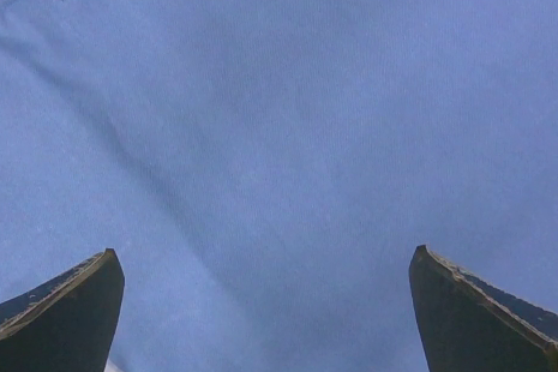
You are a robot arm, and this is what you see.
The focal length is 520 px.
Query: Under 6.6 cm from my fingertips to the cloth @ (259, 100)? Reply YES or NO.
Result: NO
